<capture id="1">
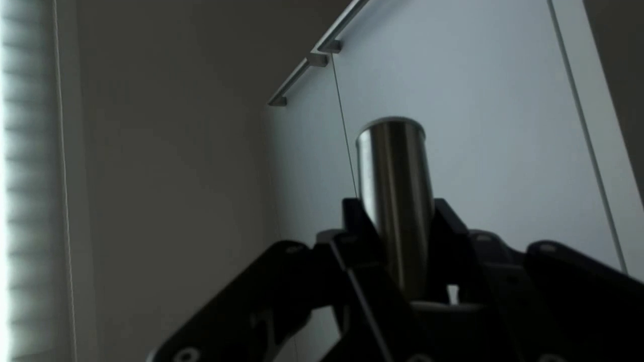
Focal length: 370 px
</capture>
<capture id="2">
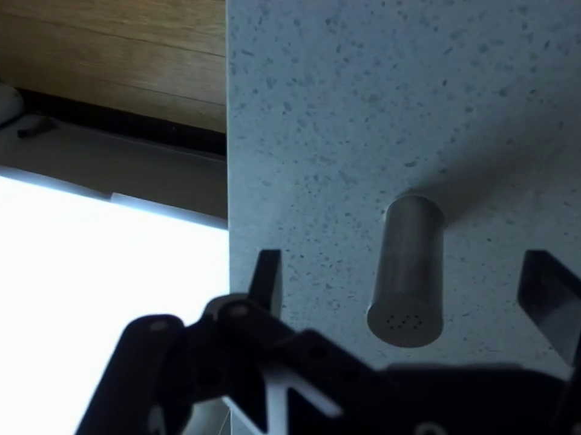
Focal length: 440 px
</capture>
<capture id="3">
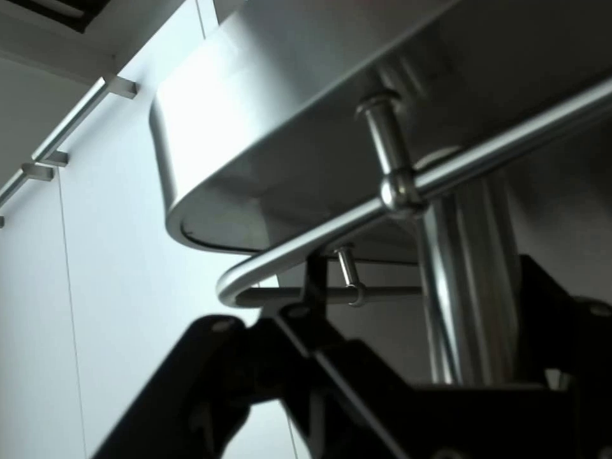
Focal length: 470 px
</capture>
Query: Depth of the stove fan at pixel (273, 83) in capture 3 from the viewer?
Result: 143 mm
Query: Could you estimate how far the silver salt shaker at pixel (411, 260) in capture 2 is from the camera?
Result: 201 mm
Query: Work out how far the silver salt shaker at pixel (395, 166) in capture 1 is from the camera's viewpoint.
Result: 148 mm
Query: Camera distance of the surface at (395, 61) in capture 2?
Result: 207 mm
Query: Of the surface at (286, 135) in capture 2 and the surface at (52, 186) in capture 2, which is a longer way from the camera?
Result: The surface at (52, 186) in capture 2
